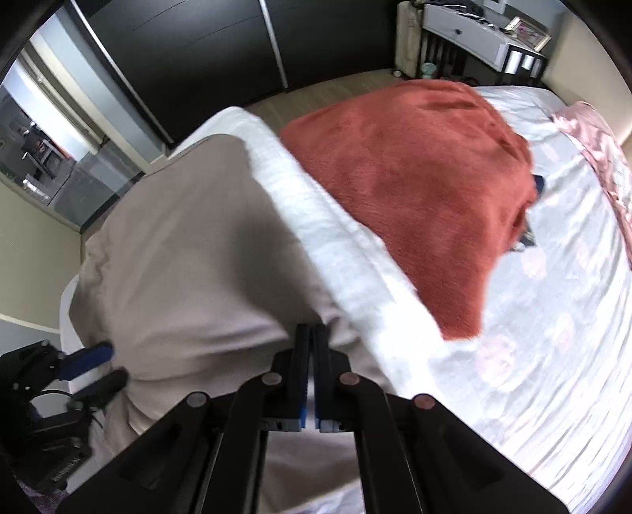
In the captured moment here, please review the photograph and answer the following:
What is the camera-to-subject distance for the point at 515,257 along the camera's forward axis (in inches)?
11.12

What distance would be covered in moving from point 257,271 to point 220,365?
5.7cm

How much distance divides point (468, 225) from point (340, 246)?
10.4cm

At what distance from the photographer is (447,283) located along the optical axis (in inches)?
6.20

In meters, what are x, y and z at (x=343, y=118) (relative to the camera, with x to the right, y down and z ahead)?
(0.032, -0.158, 0.223)

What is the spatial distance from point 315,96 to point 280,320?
1378 millimetres

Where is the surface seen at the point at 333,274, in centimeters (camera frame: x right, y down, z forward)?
(1.1, 0.4, 13.9)

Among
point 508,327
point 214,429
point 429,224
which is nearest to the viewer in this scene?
point 214,429

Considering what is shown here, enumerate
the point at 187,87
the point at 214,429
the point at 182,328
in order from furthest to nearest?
the point at 187,87, the point at 182,328, the point at 214,429

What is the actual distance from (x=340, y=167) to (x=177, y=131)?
1348 millimetres

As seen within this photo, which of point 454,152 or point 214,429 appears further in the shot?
point 454,152

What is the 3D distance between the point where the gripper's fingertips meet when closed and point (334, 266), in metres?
0.04

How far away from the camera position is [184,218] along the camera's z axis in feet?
0.46

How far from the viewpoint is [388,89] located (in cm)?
23.1

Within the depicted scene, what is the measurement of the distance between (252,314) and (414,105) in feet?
0.86

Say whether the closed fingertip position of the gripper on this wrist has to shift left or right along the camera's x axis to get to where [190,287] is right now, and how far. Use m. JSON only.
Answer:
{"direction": "left", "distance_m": 0.072}

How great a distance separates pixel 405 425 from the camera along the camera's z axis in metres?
0.06

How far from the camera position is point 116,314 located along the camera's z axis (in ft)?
0.43

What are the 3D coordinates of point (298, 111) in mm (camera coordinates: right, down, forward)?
(-76, -805, 1075)

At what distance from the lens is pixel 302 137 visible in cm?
24.0

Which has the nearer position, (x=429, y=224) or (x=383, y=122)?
(x=429, y=224)

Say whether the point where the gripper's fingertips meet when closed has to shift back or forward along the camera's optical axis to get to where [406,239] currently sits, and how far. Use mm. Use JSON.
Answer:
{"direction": "forward", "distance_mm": 43}

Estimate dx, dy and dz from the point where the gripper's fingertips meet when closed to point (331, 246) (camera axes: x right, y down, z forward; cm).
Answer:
(1.0, -4.8, 1.7)

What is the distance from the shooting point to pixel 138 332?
0.13 m

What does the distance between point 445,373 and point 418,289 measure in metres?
0.17

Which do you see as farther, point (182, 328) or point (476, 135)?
point (476, 135)

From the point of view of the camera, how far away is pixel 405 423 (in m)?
0.06
